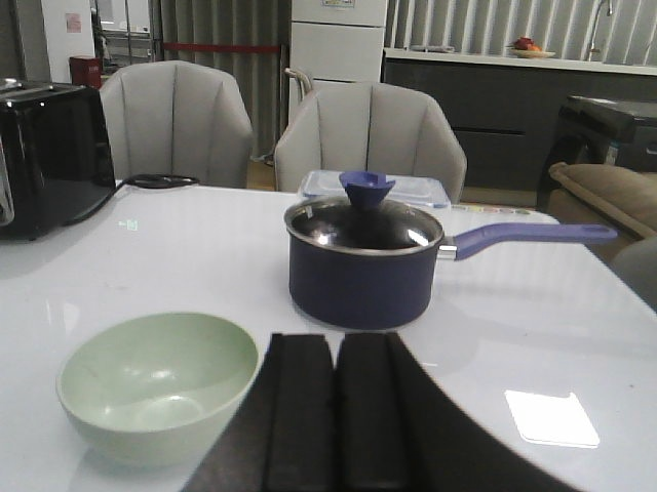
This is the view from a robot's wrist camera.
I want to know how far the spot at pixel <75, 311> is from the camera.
51.7 cm

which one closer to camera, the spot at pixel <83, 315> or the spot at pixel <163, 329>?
the spot at pixel <163, 329>

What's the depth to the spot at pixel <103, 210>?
77.8 cm

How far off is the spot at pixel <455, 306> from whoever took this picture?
57.0 cm

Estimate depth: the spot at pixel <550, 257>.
71.8 cm

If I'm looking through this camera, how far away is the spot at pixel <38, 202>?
64.6 cm

